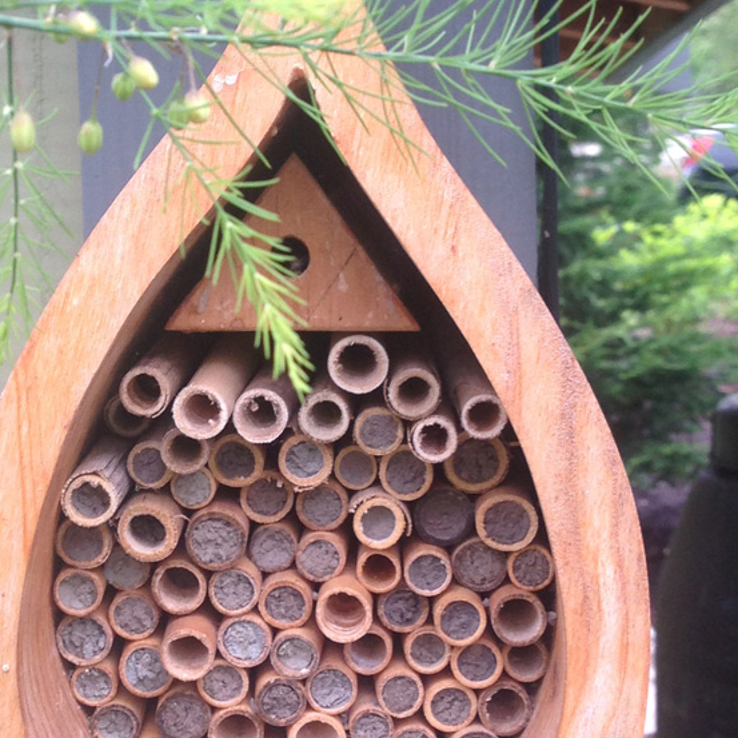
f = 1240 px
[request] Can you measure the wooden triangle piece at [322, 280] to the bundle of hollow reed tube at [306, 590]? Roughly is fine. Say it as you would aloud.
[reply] three inches
